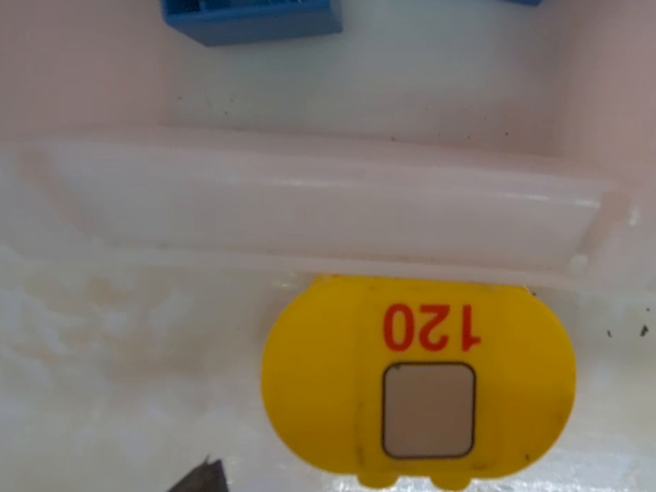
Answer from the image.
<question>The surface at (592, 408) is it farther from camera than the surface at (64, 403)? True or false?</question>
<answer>false</answer>
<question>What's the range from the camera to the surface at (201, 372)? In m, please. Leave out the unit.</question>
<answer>0.137</answer>
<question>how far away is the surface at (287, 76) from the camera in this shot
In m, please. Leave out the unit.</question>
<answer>0.120</answer>
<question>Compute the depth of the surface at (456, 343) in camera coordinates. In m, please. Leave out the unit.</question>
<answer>0.092</answer>
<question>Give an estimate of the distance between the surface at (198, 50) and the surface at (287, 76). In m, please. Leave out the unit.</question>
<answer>0.021</answer>
